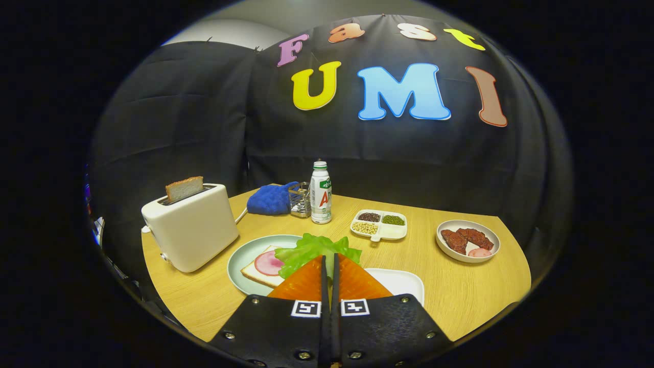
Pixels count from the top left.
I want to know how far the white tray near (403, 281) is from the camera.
Approx. 236 mm

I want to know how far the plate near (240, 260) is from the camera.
Approx. 273 mm

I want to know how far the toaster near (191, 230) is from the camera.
Approx. 235 mm

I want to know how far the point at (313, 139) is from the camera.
Approx. 728 mm

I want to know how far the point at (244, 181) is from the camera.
Approx. 1101 mm

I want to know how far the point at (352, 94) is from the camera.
Approx. 575 mm

